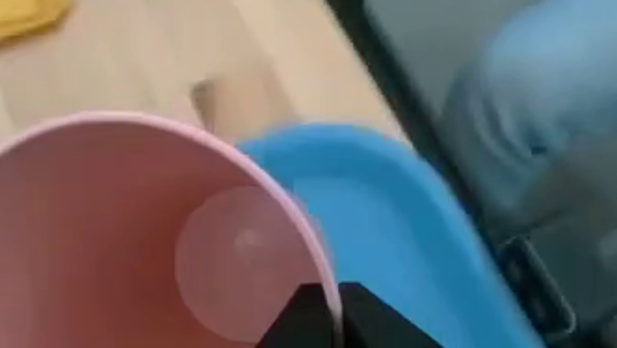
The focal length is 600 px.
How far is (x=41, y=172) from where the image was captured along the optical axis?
11.0cm

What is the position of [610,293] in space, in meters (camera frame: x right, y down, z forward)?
(0.115, 0.046, 0.236)

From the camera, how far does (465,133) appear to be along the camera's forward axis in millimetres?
650

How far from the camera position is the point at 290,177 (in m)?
0.300

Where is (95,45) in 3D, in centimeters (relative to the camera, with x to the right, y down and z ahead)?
(-12.2, -7.3, 33.7)

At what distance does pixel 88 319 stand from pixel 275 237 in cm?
5.3

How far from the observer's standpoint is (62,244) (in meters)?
0.127

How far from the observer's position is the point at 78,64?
1.092 feet

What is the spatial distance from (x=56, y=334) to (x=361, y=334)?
0.076m

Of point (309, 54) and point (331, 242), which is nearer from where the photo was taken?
point (331, 242)

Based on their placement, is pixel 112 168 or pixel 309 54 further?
pixel 309 54

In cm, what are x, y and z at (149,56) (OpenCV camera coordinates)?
(-9.0, -6.5, 33.5)

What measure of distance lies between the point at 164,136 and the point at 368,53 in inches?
9.56

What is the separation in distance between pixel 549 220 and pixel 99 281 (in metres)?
0.185

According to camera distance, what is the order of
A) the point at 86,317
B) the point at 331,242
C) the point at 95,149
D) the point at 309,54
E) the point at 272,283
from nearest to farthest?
the point at 95,149
the point at 86,317
the point at 272,283
the point at 331,242
the point at 309,54

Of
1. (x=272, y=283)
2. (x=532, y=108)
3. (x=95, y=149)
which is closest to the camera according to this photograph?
(x=95, y=149)

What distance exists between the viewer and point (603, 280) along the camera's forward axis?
238 millimetres

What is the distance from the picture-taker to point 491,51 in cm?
61.1

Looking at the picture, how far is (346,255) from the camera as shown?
28.8cm

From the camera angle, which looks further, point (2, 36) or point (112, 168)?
point (2, 36)

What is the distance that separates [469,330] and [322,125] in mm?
116

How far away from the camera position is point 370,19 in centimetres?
34.4

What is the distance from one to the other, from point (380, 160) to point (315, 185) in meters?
0.035
